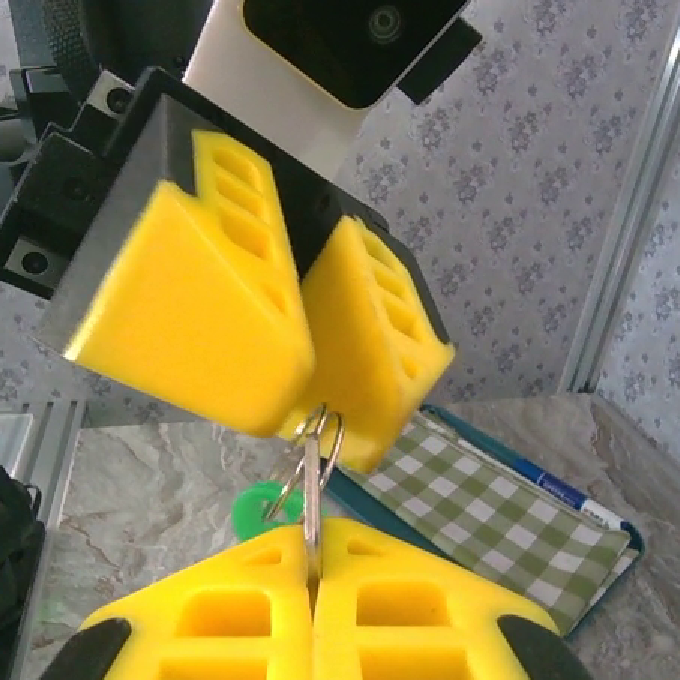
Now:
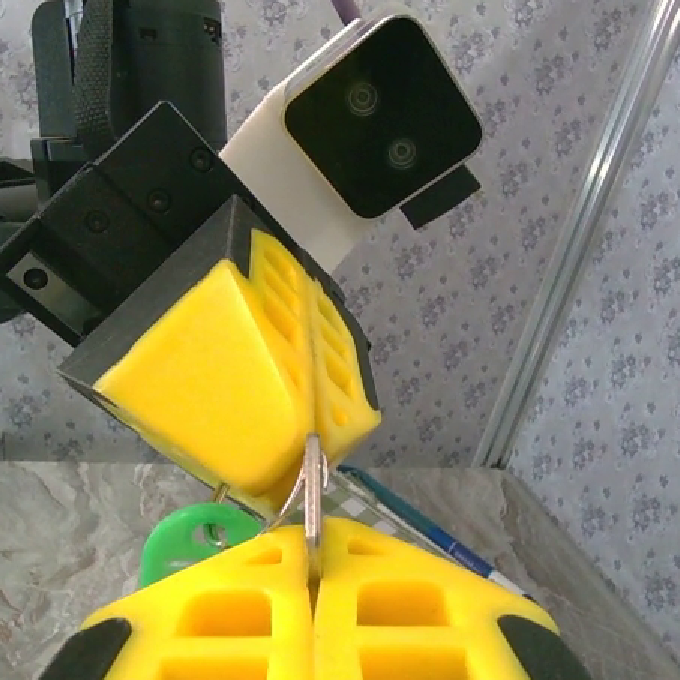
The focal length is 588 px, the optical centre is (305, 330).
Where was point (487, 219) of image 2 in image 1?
[552, 127]
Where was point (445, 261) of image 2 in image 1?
[509, 179]
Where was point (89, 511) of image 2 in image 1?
[173, 469]
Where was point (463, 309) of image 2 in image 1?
[534, 229]
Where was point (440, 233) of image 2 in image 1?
[501, 149]
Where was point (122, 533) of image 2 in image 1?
[207, 488]
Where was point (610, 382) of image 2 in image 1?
out of view
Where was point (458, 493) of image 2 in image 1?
[544, 421]
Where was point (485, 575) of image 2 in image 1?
[578, 504]
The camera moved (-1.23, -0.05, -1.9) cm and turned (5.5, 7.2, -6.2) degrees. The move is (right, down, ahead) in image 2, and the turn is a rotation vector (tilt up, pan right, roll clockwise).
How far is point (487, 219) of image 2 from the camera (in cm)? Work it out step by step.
In image 1: (552, 127)
Lens distortion: small
Without the rotation = (552, 127) rotated by (-5.5, -7.2, 6.2) degrees = (480, 218)
Shift in x = 480 - 487 = -7 px, too small to triangulate
Depth ~ 78.5 cm
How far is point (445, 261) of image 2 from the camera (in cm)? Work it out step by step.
In image 1: (509, 179)
Lens distortion: small
Without the rotation = (509, 179) rotated by (-5.5, -7.2, 6.2) degrees = (438, 260)
Shift in x = 438 - 445 = -7 px, too small to triangulate
Depth ~ 79.7 cm
